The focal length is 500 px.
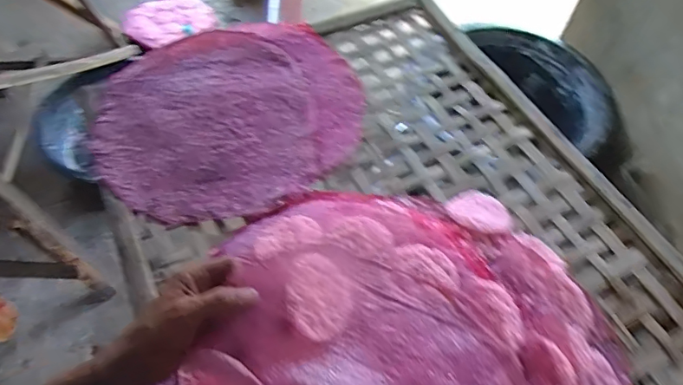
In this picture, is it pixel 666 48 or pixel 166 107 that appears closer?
pixel 166 107

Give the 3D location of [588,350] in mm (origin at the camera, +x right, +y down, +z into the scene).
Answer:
(263, 169, 537)

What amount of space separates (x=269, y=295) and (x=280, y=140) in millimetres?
320

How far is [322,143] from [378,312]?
294 mm

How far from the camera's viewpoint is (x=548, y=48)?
180.9 cm

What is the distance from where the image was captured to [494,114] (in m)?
0.738

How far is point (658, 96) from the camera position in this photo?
1.476m

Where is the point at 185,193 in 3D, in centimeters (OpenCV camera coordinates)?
(-20.8, 0.2, 66.9)

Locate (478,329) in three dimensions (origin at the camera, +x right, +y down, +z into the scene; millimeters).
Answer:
(141, 141, 518)

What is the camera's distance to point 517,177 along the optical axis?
0.678 meters

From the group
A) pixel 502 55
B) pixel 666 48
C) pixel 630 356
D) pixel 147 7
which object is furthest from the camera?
pixel 147 7

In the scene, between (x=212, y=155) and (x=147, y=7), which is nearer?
(x=212, y=155)

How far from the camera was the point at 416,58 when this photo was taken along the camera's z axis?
831 mm

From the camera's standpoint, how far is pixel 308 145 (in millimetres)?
714

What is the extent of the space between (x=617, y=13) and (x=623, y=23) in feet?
0.167

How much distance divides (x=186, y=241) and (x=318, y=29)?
16.36 inches

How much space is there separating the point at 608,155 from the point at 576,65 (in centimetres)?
41.6

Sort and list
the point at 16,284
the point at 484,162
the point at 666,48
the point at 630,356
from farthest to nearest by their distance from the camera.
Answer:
the point at 16,284 > the point at 666,48 > the point at 484,162 > the point at 630,356

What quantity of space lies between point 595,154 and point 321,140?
1.144m

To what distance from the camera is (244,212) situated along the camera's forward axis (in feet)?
2.153

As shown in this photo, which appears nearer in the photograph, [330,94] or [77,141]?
[330,94]

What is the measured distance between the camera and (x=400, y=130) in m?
0.734

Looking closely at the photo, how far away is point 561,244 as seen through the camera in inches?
24.86
